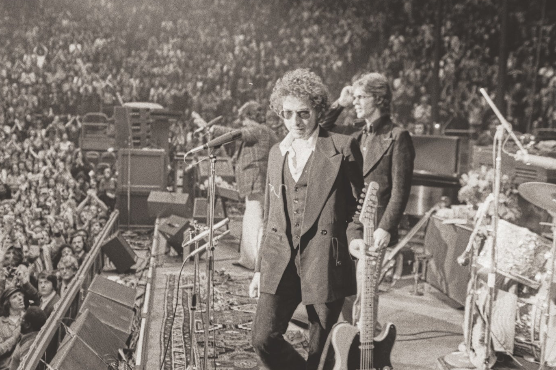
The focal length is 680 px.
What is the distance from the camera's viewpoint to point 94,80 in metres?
15.4

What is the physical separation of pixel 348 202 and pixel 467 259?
2097 mm

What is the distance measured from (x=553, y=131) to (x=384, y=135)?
598 centimetres

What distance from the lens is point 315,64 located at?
16.2 m

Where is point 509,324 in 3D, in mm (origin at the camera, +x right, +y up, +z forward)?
(1236, -748, 3624)

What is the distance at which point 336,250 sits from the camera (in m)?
2.53

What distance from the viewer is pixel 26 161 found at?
1173 cm

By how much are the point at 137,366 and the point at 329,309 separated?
142 cm

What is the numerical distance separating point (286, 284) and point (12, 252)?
4836 millimetres

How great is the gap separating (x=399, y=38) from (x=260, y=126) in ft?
35.8

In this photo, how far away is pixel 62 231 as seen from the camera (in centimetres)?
870

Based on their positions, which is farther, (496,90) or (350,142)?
(496,90)

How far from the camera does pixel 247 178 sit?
17.0 feet

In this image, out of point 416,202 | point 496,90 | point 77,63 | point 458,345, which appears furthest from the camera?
point 77,63

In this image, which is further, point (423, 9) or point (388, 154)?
point (423, 9)

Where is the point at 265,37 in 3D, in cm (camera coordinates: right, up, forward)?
(-34, 381, 1752)

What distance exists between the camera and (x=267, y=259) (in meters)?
2.59

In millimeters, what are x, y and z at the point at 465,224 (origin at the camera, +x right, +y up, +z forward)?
(1441, -307, 5223)

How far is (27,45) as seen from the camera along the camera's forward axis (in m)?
16.3

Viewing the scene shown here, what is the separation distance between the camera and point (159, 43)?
17.4 m

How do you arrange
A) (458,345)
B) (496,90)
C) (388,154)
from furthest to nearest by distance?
(496,90), (458,345), (388,154)

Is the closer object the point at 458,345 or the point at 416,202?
the point at 458,345

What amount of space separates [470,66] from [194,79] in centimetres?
662
